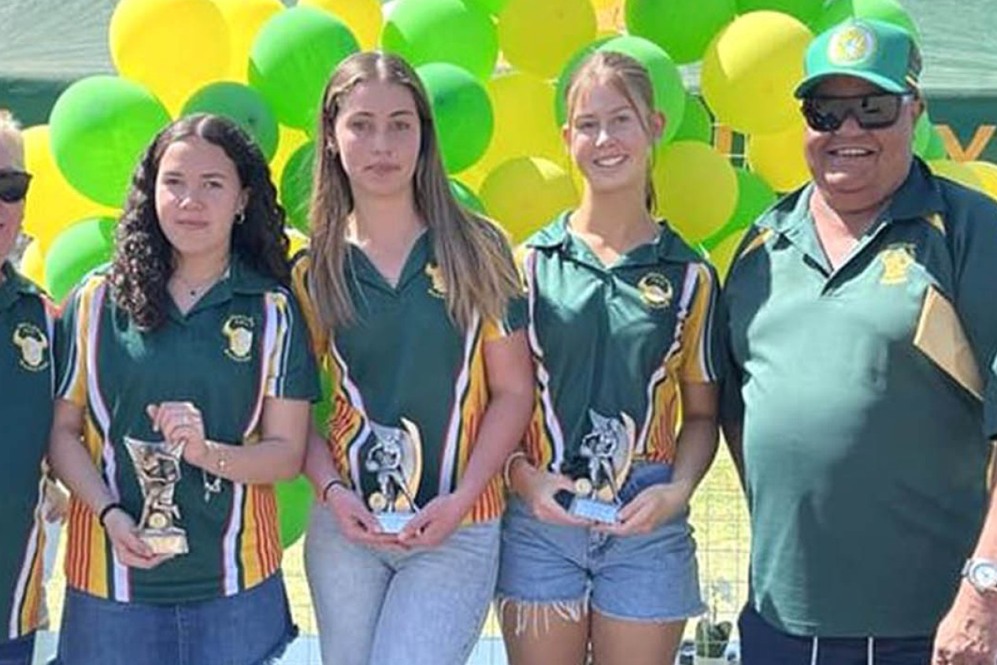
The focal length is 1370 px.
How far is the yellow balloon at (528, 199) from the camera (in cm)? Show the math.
Opposite edges: (491, 217), (561, 167)
Actual span ≈ 20.6 cm
Span in the image = √((561 − 491)² + (217 − 167)²) = 86 px
Depth = focal length × actual span ÷ span in the image = 1370 × 20.6 ÷ 86 = 328.2 cm
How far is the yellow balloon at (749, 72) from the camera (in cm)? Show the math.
Opposite edges: (758, 10), (758, 135)
Actual span ≈ 30.1 cm
Span in the image = 135 − 10 = 125 px
Depth = focal length × actual span ÷ span in the image = 1370 × 30.1 ÷ 125 = 329.9 cm
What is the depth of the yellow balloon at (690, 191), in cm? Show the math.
Opposite edges: (696, 141), (696, 242)
Actual span ≈ 24.0 cm
Span in the image = 242 − 141 = 101 px
Depth = focal length × actual span ÷ span in the image = 1370 × 24.0 ÷ 101 = 325.5 cm
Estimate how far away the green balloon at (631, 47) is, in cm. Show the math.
Opposite edges: (556, 86), (686, 86)
Actual span ≈ 29.7 cm
Span in the image = 686 − 556 = 130 px
Depth = focal length × actual span ÷ span in the image = 1370 × 29.7 ÷ 130 = 313.0 cm
